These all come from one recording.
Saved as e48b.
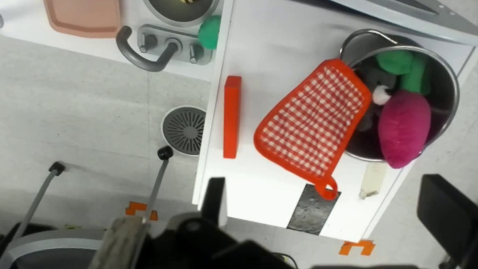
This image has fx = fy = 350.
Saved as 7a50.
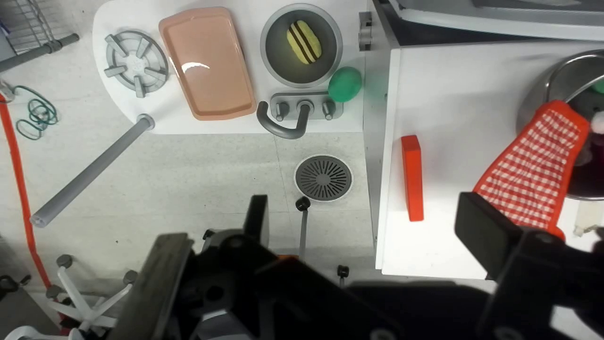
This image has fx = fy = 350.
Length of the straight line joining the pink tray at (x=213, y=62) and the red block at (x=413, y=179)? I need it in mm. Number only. 519
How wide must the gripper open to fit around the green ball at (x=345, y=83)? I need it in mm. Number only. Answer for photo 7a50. 60
